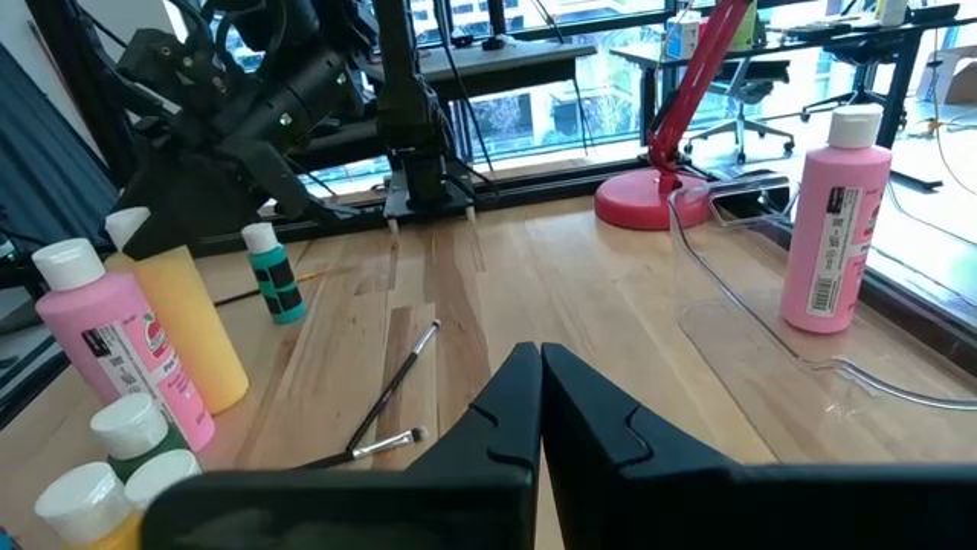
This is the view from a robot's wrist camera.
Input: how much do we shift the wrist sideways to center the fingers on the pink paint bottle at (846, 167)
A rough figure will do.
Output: Taken left-right from the claw, the pink paint bottle at (846, 167) is located 22 cm to the right.
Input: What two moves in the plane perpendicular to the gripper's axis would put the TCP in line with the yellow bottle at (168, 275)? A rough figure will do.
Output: To center the yellow bottle at (168, 275) on the tool axis, the gripper moves 24 cm to the left and 6 cm down.
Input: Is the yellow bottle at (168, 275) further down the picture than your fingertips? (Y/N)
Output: N.
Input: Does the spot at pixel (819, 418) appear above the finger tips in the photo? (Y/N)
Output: N.
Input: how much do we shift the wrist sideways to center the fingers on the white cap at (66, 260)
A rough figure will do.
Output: Taken left-right from the claw, the white cap at (66, 260) is located 26 cm to the left.
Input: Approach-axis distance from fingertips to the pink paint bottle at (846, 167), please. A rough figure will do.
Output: The gripper's remaining advance to be level with the pink paint bottle at (846, 167) is 23 cm.
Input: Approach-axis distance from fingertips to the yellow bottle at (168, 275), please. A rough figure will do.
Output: The approach-axis offset between the TCP and the yellow bottle at (168, 275) is 22 cm.
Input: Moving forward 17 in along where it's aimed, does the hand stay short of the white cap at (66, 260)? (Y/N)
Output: N
